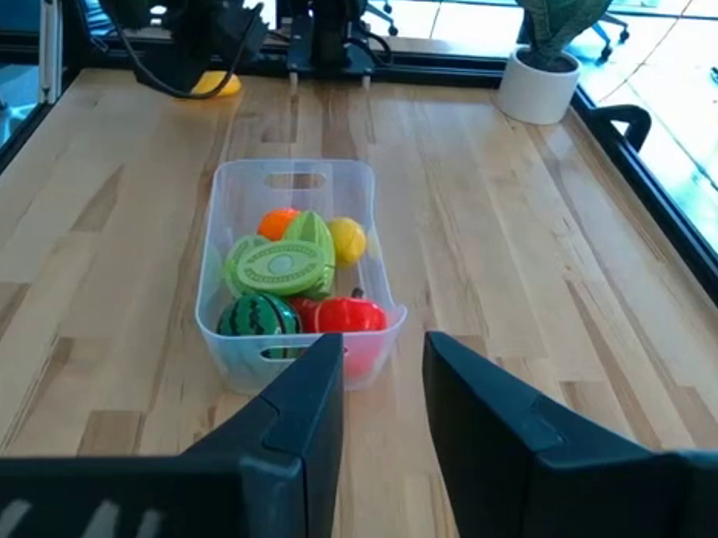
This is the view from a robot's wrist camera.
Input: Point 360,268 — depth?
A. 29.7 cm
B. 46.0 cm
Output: B.
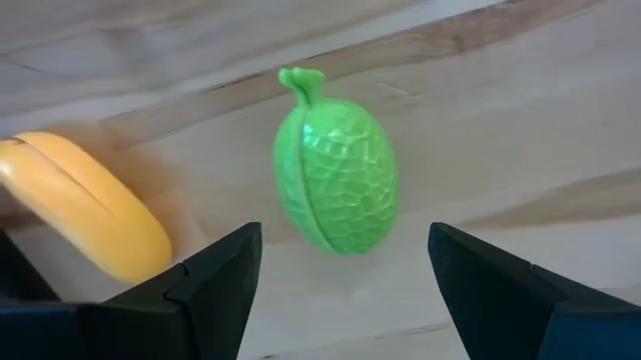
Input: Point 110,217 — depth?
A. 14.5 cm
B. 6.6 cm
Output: A.
